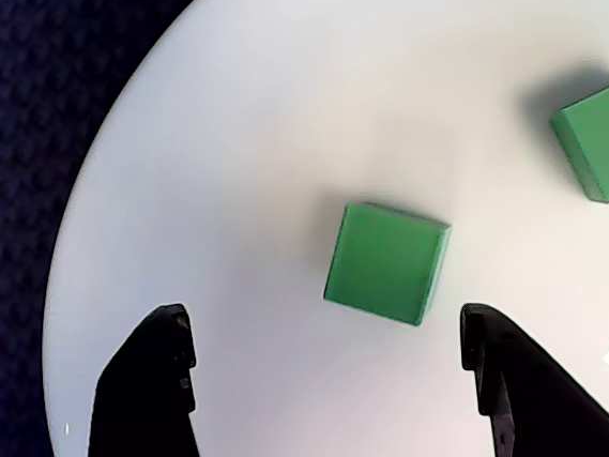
**open gripper how much for the small matte green cube @ (386, 264)? No need to be exact. Answer in a sentence.**
The real width of the small matte green cube @ (386, 264) is roughly 22 millimetres.

**Estimate the distance between the camera and the small matte green cube @ (386, 264). No need to be exact. Answer in a sentence.**
The range from the camera to the small matte green cube @ (386, 264) is 121 millimetres.

